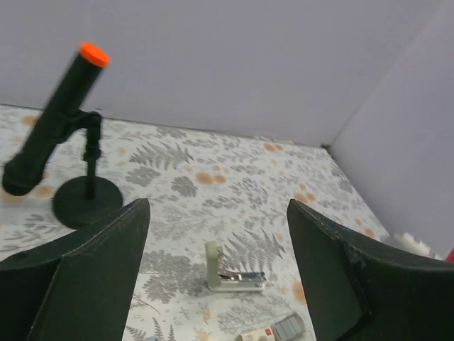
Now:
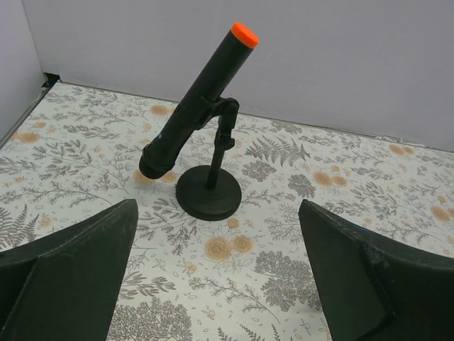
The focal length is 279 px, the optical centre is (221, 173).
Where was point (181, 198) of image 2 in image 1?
[58, 211]
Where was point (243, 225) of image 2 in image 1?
hidden
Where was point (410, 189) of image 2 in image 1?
[278, 180]
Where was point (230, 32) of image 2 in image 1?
[78, 53]
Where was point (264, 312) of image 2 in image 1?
[146, 308]
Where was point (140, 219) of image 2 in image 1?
[10, 239]
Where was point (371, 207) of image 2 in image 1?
[246, 199]
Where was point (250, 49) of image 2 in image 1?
[99, 67]
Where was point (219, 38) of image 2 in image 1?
hidden
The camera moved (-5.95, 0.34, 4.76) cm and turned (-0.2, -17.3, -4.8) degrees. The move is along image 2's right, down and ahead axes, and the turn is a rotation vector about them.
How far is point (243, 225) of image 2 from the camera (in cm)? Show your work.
In image 1: hidden, so can't triangulate
Depth by eye ≈ 46.1 cm
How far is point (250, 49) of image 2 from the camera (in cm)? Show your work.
In image 1: (99, 67)
Lens distortion: small
Corrected for the turn = (99, 67) rotated by (0.2, 17.3, 4.8) degrees = (198, 68)
Disparity in x = 198 − 250 = -52 px
Pixels from centre = 198 − 221 = -23 px
Depth = (focal length × move right − pixels from centre × move ahead) / disparity = (279 × (-5.95) − (-23) × 4.76) / (-52) = (-1660.05 − (-109.48)) / (-52) = -1550.57 / (-52) = 29.8 cm
